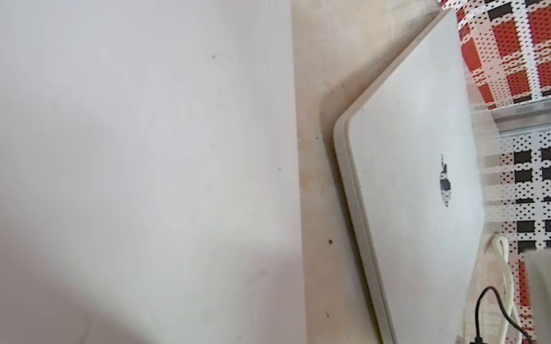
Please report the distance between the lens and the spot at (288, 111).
About 16.3 centimetres.
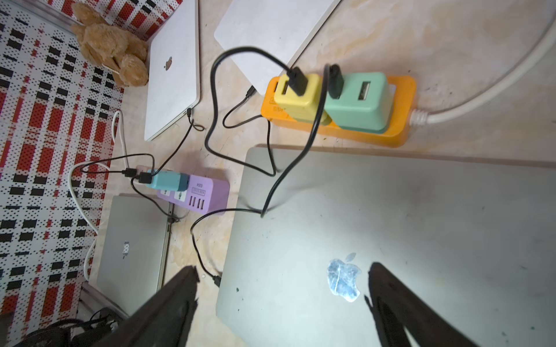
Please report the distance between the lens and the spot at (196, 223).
About 31.6 centimetres.
